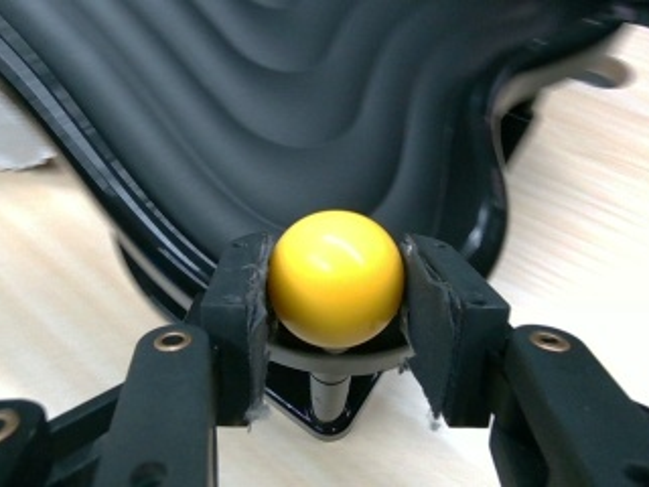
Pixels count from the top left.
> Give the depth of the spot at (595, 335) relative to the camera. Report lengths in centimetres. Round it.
about 24 cm
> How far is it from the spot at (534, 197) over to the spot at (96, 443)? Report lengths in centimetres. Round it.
about 29 cm
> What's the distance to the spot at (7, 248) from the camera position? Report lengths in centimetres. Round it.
about 26 cm
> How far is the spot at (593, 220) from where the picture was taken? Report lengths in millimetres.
about 282 mm
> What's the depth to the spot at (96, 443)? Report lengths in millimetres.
about 62 mm
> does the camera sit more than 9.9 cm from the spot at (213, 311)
no
